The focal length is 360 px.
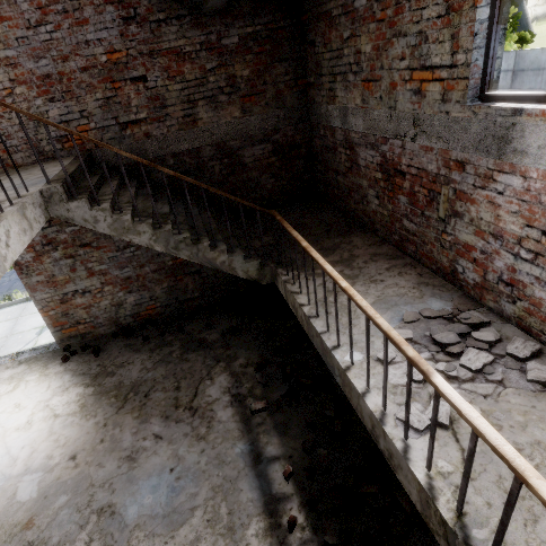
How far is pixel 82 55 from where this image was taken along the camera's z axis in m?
5.20

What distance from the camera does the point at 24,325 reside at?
34.0 feet

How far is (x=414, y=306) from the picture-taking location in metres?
3.85

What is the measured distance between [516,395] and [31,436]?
20.5 feet

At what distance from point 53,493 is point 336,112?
21.5 ft

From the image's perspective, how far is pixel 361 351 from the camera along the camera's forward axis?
11.1 feet

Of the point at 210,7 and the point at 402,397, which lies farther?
the point at 210,7

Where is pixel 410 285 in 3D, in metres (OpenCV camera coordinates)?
(1.52, 0.15, 4.18)

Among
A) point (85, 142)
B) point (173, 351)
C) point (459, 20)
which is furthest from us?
point (173, 351)

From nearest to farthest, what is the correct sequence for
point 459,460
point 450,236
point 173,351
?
point 459,460 < point 450,236 < point 173,351

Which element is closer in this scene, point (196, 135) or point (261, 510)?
point (261, 510)

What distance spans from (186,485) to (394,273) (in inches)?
142

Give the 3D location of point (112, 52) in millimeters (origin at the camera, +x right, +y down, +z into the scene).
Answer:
(-2413, -3286, 5293)

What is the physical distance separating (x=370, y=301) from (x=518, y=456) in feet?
8.10

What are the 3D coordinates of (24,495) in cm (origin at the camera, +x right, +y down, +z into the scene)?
(-324, 290, 441)

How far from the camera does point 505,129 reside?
2.98 meters

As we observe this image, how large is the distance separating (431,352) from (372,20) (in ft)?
11.9

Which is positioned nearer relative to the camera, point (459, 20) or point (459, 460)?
point (459, 460)

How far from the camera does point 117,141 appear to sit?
5.82m

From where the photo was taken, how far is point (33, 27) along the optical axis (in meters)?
4.89

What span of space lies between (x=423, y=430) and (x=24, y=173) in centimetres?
573

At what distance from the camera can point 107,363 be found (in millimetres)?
6477

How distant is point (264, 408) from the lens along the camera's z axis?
5.10 meters
